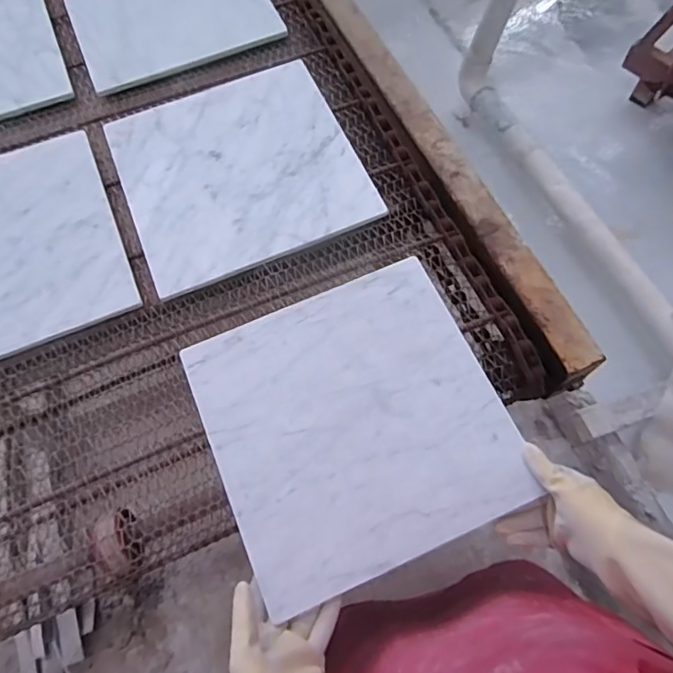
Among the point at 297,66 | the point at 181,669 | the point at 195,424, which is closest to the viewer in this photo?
the point at 195,424

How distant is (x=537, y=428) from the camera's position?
1.285 metres

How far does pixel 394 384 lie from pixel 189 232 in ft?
1.049

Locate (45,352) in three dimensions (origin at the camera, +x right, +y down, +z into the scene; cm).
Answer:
(-33.9, 1.9, 61.3)

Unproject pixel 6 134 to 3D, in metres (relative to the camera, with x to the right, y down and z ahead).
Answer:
(-0.466, -0.285, 0.742)

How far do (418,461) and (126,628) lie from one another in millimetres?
935

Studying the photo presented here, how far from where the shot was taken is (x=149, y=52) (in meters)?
0.791

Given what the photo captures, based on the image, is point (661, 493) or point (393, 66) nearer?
point (393, 66)

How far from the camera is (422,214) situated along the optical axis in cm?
68.1

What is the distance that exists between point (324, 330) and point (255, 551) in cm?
24.2

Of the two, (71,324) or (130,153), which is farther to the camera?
(130,153)

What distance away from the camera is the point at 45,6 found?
0.840 meters

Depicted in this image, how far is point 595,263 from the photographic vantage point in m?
1.356

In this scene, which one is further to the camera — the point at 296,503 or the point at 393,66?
the point at 393,66

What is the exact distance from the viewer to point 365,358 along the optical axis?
1.928 feet

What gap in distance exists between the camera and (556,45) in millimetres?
1708

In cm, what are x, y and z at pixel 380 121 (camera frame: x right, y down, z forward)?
(6.1, -30.0, 73.3)

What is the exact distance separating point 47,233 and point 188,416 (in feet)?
1.011

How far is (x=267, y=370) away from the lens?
58.5 centimetres

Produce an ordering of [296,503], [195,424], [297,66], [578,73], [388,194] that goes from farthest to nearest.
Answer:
[578,73], [297,66], [388,194], [195,424], [296,503]

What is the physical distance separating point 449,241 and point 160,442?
1.367 ft

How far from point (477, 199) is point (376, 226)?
0.450 feet

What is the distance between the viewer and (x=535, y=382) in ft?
1.985
